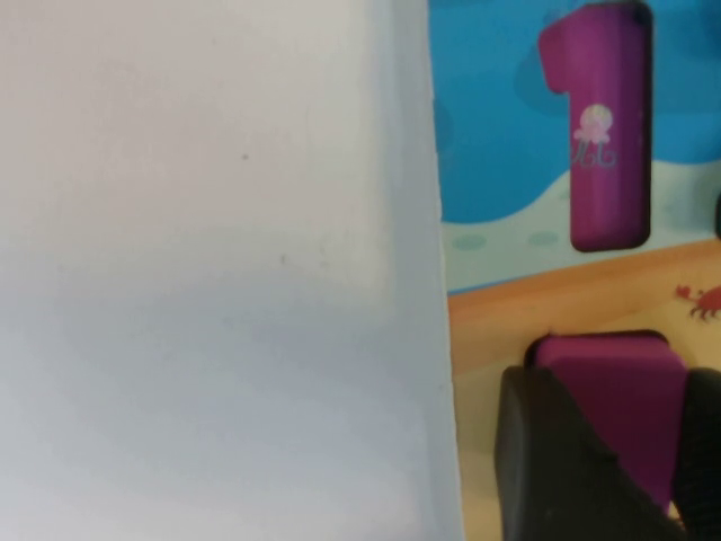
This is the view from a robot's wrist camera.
> What is the depth value of the surface at (404, 275)? In centimeters, please.
11.9 cm
> What is the depth value of the surface at (355, 198)? In centimeters, please.
11.7 cm
> What is the depth value of the surface at (247, 131)? In centimeters, please.
11.5 cm
> What is the depth value of the surface at (148, 344)? In centimeters, please.
12.5 cm
